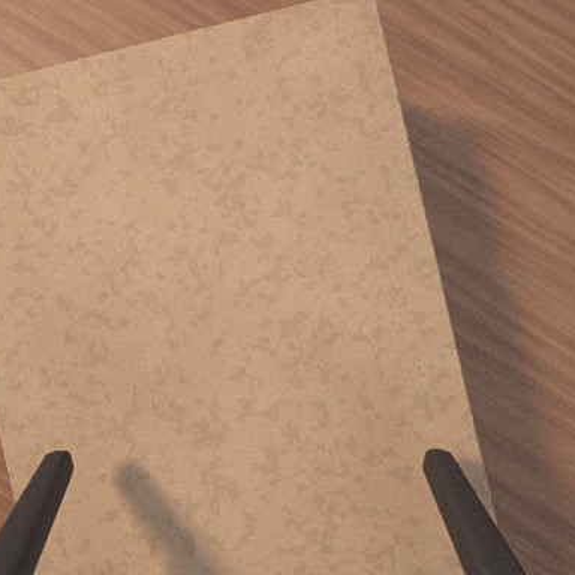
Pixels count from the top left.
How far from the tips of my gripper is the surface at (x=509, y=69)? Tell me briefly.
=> Looks like 19.8 cm.
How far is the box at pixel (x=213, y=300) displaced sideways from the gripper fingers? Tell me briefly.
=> Something like 1.1 cm left.
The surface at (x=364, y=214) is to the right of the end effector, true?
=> yes
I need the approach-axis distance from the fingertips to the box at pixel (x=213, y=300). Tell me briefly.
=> The box at pixel (x=213, y=300) is 3.3 cm ahead.
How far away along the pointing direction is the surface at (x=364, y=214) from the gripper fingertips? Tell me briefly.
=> Around 4.4 cm forward.
